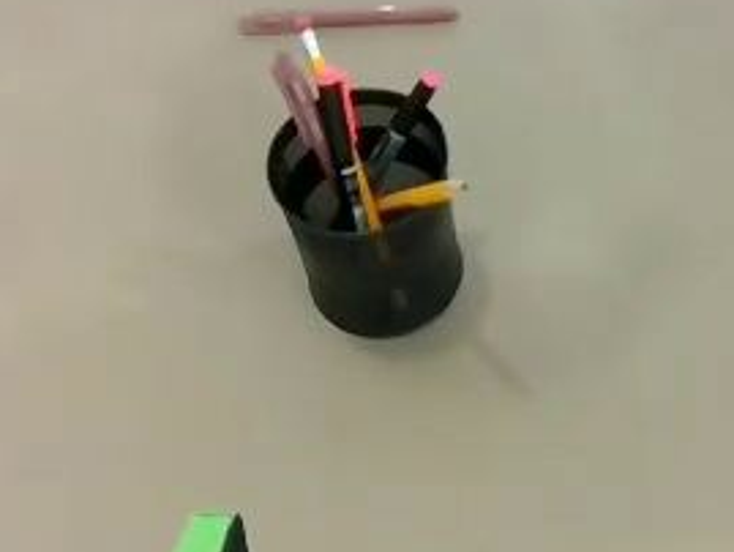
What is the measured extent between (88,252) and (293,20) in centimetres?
20.1

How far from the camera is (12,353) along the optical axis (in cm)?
53.5

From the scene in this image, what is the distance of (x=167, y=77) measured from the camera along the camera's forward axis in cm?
62.5

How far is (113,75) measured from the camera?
633mm

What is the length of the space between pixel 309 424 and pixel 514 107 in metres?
0.223

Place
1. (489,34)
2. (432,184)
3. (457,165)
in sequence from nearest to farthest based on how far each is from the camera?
(432,184) → (457,165) → (489,34)

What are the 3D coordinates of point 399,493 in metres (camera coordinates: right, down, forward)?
(0.014, 0.103, 0.463)

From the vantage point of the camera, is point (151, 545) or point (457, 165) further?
point (457, 165)

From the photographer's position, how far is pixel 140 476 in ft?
1.598

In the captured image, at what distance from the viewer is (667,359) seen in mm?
477

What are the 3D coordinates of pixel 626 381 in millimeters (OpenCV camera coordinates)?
(127, 52, 475)

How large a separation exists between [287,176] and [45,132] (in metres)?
0.238

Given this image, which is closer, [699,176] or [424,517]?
[424,517]

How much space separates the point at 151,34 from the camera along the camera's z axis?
64.8 cm

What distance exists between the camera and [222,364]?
0.513m

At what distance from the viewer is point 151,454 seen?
0.492 metres

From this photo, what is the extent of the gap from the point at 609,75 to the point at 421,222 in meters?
0.204

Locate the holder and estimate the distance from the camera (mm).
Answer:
(369,239), 433 mm
